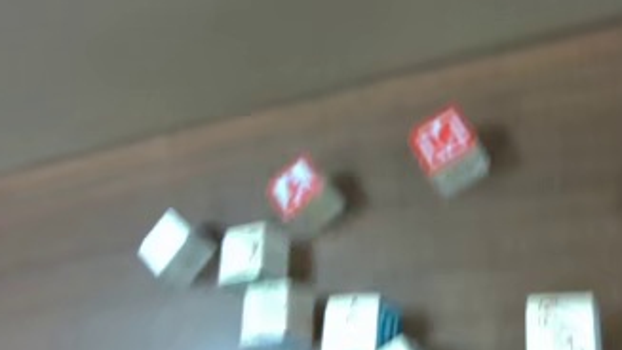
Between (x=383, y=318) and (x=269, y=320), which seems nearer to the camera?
(x=383, y=318)

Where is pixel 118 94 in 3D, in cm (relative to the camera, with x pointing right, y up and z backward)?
(-13.5, 5.7, -45.8)

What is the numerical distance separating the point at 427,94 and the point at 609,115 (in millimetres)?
112

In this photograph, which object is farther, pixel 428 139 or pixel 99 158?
pixel 99 158

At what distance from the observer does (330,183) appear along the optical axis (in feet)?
1.305

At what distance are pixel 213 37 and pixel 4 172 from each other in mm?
307

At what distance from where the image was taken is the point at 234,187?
0.438 metres

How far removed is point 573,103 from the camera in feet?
1.106

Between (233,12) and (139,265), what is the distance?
0.194m

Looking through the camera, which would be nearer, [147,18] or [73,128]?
[147,18]

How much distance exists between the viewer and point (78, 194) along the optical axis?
1.707ft

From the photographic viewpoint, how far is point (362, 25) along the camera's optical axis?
0.370 m

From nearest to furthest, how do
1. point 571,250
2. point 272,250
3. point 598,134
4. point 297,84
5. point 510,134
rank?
point 571,250
point 598,134
point 510,134
point 272,250
point 297,84

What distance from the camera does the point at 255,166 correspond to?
17.22 inches

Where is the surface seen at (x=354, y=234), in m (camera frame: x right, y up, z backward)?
(0.027, -0.036, -0.371)

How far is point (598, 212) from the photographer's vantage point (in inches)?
11.94

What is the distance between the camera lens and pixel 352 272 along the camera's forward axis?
1.183ft

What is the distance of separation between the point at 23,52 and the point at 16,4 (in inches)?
1.93

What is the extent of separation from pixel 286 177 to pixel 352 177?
1.71 inches

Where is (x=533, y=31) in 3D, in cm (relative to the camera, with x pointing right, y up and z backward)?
(13.3, 8.5, -36.2)

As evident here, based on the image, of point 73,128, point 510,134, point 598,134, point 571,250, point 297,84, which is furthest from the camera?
point 73,128

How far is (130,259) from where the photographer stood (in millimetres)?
458

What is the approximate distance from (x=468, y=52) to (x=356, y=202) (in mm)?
117
